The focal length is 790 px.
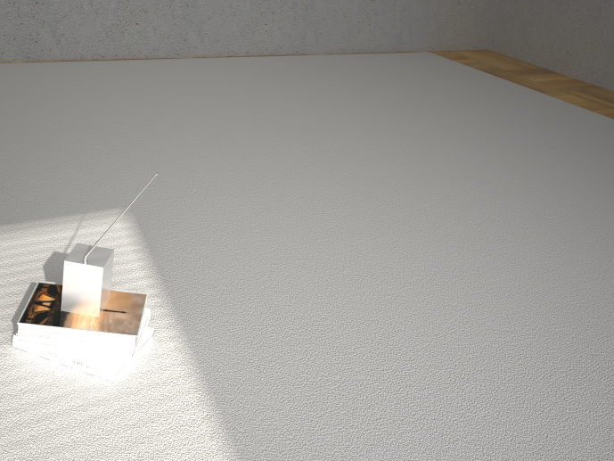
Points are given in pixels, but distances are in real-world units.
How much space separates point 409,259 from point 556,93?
301 centimetres

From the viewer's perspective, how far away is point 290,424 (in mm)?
1760

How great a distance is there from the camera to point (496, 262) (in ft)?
8.73

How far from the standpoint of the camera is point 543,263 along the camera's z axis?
271 cm

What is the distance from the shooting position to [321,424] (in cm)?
178

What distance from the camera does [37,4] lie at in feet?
12.4

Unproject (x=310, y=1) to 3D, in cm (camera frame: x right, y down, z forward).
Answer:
(3, -144, 485)

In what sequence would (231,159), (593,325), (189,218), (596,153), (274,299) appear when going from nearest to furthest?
(274,299) < (593,325) < (189,218) < (231,159) < (596,153)

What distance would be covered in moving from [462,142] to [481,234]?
106 cm

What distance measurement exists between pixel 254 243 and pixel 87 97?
1478mm

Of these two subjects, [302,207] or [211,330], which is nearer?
[211,330]

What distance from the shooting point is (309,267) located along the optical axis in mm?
2409

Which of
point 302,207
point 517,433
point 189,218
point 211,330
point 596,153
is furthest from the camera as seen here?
point 596,153

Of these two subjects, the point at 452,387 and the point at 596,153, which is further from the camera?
the point at 596,153

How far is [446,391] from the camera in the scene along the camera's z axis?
1.96 metres

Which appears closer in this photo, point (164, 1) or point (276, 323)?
point (276, 323)

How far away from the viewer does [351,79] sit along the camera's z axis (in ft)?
15.1

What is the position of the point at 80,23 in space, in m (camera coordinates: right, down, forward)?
(-1.18, -1.07, 3.98)

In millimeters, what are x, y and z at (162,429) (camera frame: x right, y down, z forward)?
(-299, 406, 1676)

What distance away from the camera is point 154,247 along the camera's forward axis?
7.75ft

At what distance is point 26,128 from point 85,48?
115 cm

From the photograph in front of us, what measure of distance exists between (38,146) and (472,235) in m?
1.63

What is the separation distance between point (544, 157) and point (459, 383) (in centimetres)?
208
